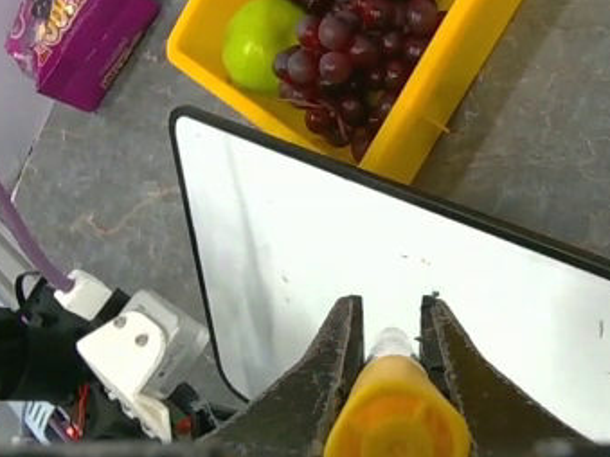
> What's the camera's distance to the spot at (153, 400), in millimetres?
About 353mm from the camera.
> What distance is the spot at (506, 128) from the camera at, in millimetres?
Looks like 430mm.
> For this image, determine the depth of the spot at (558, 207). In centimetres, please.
The depth is 39.6cm.
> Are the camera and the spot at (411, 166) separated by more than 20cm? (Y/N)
Y
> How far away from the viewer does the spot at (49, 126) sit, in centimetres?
Its depth is about 78.8cm.
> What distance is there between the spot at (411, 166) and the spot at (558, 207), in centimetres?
Somewhere around 10.0cm.
